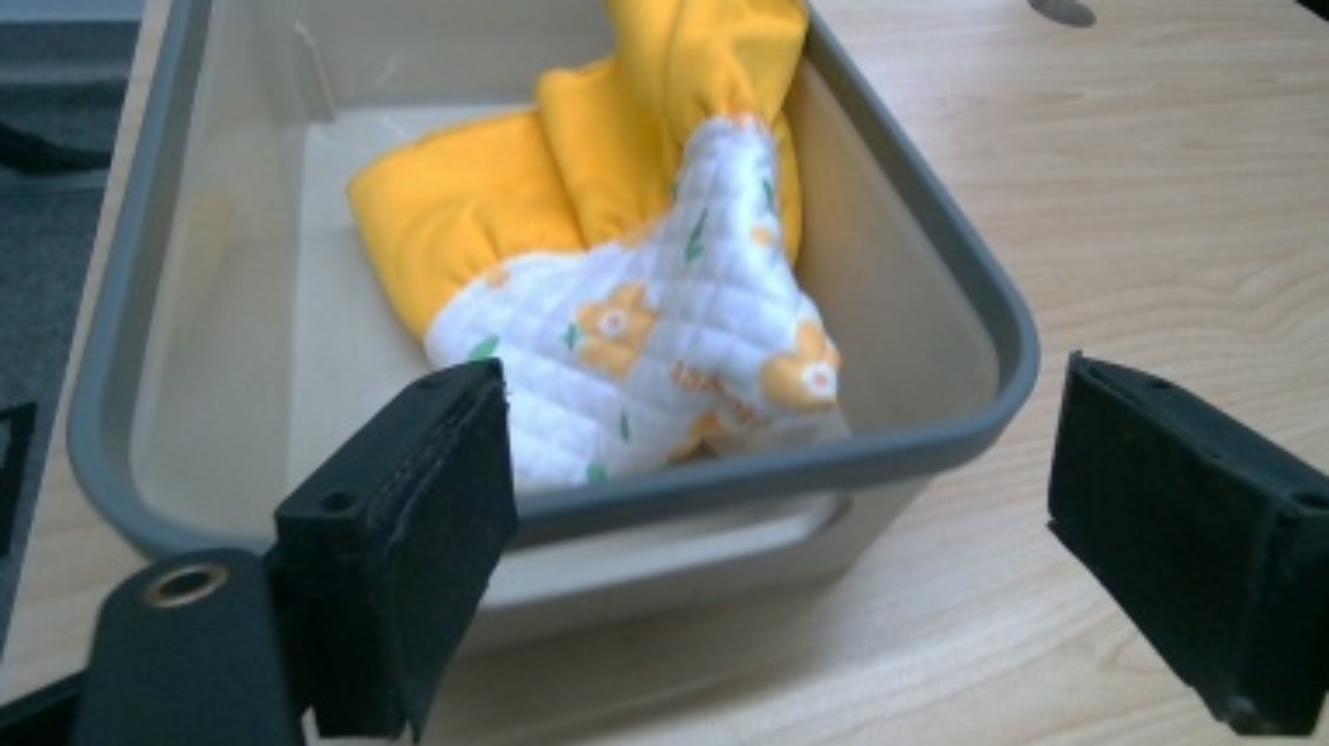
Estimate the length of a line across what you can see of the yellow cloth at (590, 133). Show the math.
Physical span ≈ 14.9 cm
Endpoints: (354, 182), (786, 94)
Span in pixels = √((786 - 354)² + (182 - 94)²) = 441 px
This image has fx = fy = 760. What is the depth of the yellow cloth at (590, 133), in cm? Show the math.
Distance = focal length × physical span / span in pixels = 760 × 14.9 / 441 = 25.7 cm
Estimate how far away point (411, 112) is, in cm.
33.0
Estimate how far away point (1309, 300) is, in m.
0.353
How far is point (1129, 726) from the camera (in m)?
0.211
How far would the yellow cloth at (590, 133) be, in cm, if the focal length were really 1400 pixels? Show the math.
Distance = focal length × physical span / span in pixels = 1400 × 14.9 / 441 = 47.3 cm
